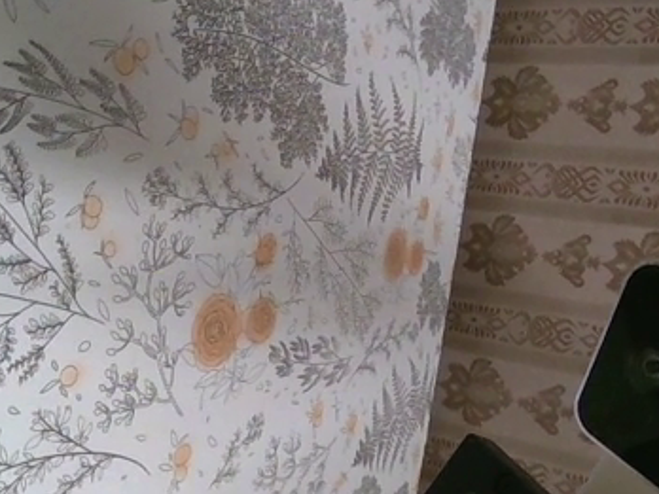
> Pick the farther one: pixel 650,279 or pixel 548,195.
Probably pixel 548,195.
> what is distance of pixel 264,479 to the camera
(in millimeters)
438 mm, roughly.
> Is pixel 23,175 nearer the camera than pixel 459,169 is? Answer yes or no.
Yes
